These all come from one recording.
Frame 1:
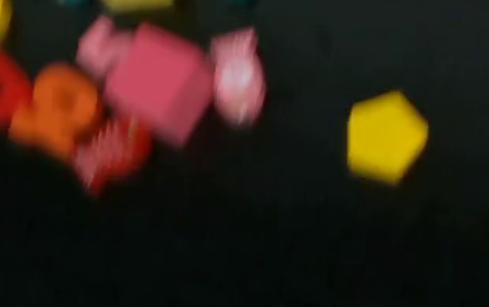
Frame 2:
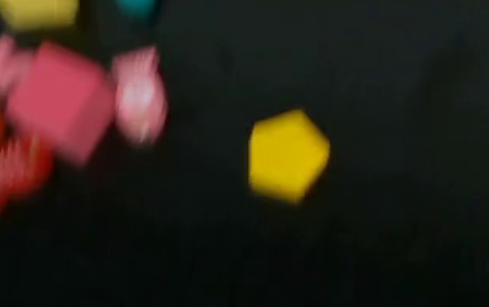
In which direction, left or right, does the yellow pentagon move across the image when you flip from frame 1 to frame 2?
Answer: Left
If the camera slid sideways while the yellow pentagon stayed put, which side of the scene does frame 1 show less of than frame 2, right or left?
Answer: Right
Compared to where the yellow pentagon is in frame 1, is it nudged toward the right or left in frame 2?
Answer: Left
